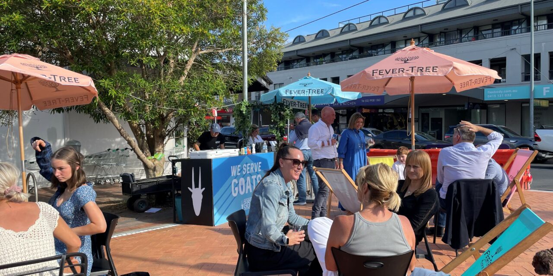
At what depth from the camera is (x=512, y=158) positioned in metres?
6.24

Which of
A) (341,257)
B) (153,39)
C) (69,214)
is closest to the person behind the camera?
(341,257)

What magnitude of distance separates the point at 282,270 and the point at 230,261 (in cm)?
178

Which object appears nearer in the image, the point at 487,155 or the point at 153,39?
the point at 487,155

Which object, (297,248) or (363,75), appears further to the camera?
(363,75)

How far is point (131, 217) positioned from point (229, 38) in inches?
195

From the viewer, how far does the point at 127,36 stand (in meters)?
6.71

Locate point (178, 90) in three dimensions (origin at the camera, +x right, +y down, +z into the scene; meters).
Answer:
(-1.88, -0.92, 7.64)

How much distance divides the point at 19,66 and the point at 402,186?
13.4 feet

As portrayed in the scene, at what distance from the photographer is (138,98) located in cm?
711

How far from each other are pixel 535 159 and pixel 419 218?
14.9 meters

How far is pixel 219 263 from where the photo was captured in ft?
14.9

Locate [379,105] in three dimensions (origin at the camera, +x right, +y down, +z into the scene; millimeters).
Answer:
(7608, -2430, 29203)

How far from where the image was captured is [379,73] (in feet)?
17.7

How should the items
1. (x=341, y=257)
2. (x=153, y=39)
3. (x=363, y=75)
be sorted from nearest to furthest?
1. (x=341, y=257)
2. (x=363, y=75)
3. (x=153, y=39)

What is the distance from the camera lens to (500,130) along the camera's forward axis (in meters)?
16.3

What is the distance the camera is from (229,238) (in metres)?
5.50

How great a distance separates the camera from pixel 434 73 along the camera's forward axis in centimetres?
515

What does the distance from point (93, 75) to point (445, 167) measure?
6643 mm

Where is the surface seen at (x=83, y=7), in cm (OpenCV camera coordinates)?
(-307, -207, 630)

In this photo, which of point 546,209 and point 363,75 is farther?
point 546,209

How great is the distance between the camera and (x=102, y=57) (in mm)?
7105

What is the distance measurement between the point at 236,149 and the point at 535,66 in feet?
79.2
